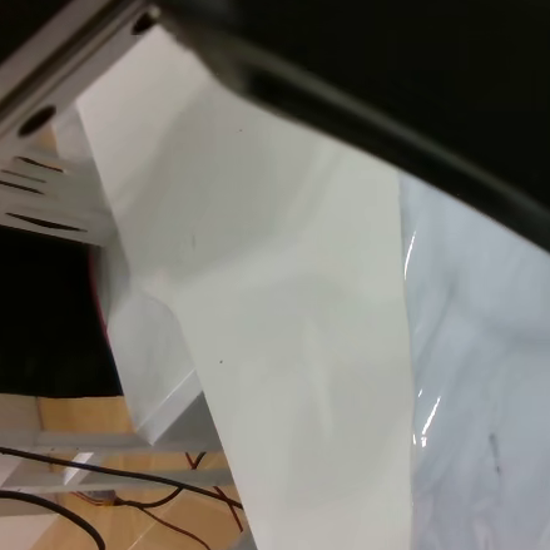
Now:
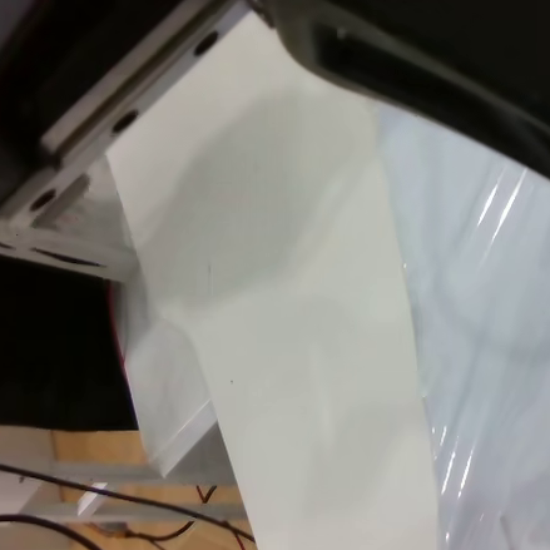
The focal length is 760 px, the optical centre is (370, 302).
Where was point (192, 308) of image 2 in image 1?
[174, 280]
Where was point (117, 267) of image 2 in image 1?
[96, 232]
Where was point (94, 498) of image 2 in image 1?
[80, 467]
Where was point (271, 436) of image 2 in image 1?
[260, 415]
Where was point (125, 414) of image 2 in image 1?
[110, 379]
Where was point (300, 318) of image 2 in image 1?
[289, 292]
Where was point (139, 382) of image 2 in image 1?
[123, 349]
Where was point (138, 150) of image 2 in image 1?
[113, 111]
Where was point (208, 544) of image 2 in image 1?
[198, 505]
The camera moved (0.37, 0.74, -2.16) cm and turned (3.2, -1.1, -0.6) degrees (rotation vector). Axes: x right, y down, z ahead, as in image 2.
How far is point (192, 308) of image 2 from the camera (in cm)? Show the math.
Same point in image 1: (174, 280)
Lens distortion: small
With the camera's turn undone = (174, 280) rotated by (-3.2, 1.1, 0.6) degrees = (190, 320)
Shift in y = 320 - 308 = 12 px
Pixels from centre = 320 - 302 = 18 px
Depth = (focal length · move down - pixels from centre · move ahead) / shift = (760 · 0.74 - 18 · (-2.16)) / 12 = (562.4 - (-38.88)) / 12 = 601.28 / 12 = 50.1 cm
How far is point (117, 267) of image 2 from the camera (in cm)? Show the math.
Same point in image 1: (96, 232)
Lens distortion: small
With the camera's turn undone = (96, 232) rotated by (-3.2, 1.1, 0.6) degrees = (114, 272)
Shift in y = 272 - 267 = 5 px, too small to triangulate
Estimated depth ≈ 107.8 cm
